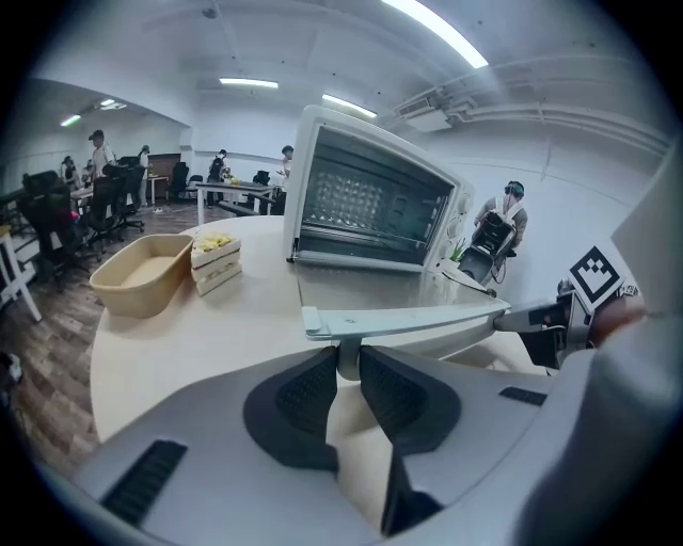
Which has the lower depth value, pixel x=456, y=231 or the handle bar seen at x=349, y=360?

handle bar seen at x=349, y=360

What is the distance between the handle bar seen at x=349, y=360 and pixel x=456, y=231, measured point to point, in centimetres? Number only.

39.9

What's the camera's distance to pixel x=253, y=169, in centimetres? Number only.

335.7

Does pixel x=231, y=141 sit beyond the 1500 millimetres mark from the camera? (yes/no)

yes

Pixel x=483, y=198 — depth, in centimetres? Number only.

190.7

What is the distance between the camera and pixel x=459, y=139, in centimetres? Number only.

212.6

